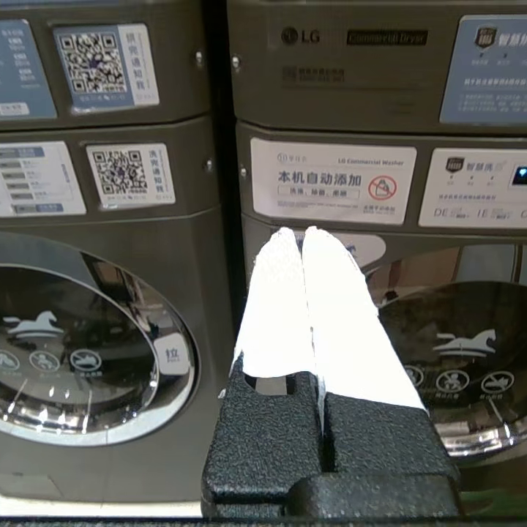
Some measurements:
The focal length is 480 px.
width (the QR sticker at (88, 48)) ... 6.4 centimetres.
